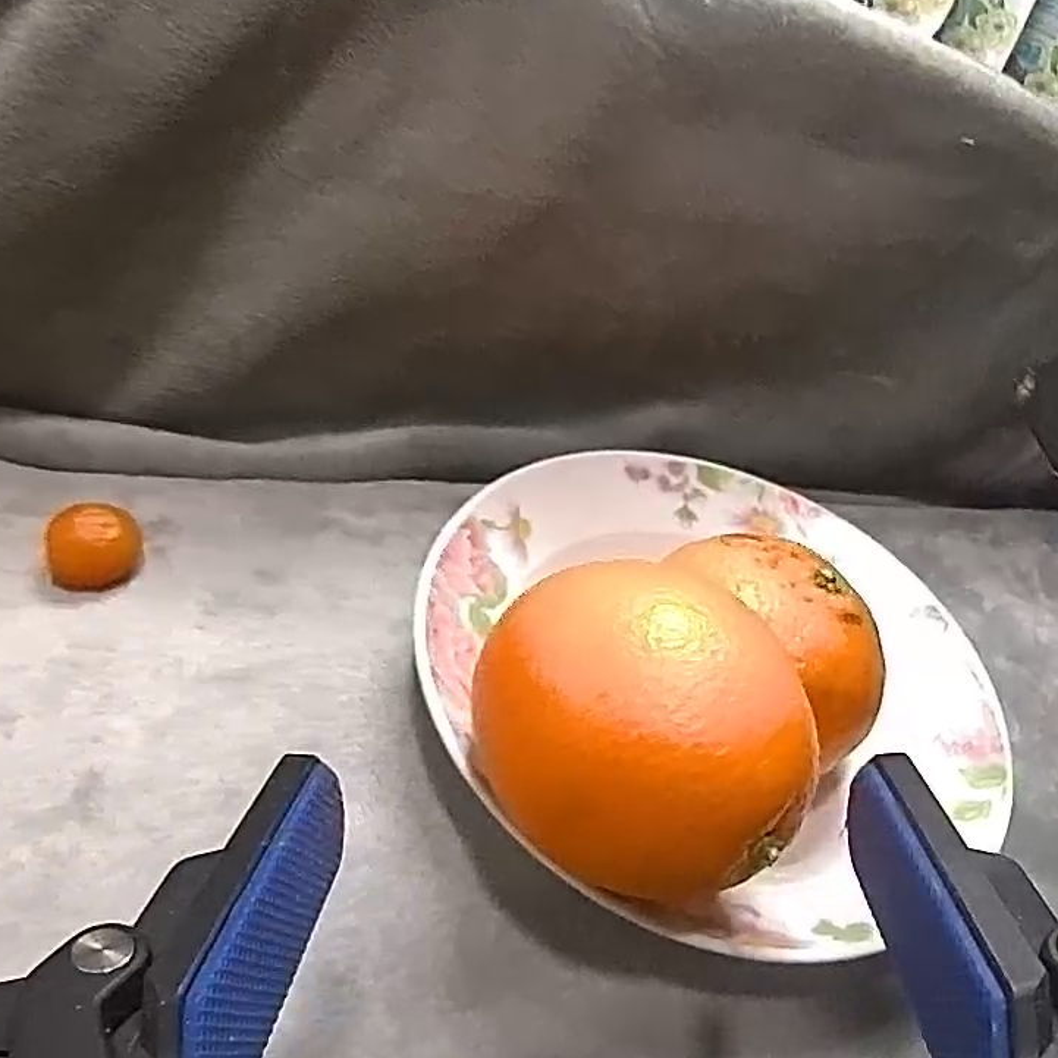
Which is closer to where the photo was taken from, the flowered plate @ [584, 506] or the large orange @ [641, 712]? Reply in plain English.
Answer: Checking the flowered plate @ [584, 506] against the large orange @ [641, 712], the one with less depth is the large orange.
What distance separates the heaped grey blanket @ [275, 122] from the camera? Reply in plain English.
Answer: The range from the camera to the heaped grey blanket @ [275, 122] is 22.8 cm.
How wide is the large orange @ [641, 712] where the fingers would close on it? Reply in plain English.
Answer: The real-world width of the large orange @ [641, 712] is close to 7.1 cm.
